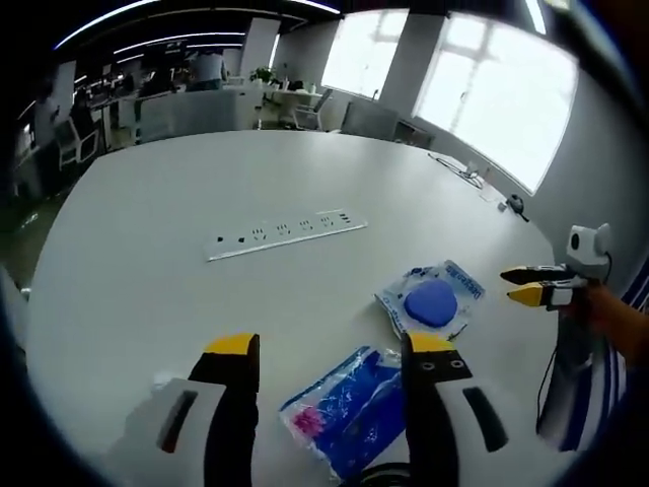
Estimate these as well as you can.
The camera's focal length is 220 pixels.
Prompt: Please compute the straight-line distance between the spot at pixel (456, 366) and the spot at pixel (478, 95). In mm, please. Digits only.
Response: 2671

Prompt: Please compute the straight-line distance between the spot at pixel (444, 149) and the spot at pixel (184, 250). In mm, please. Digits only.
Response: 2562

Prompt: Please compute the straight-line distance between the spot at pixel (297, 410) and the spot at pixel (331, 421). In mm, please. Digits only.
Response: 35

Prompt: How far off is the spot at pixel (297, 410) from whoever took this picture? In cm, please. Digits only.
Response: 15.9

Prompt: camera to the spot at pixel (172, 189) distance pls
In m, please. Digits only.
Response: 0.348

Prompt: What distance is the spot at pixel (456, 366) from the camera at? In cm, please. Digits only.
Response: 6.9

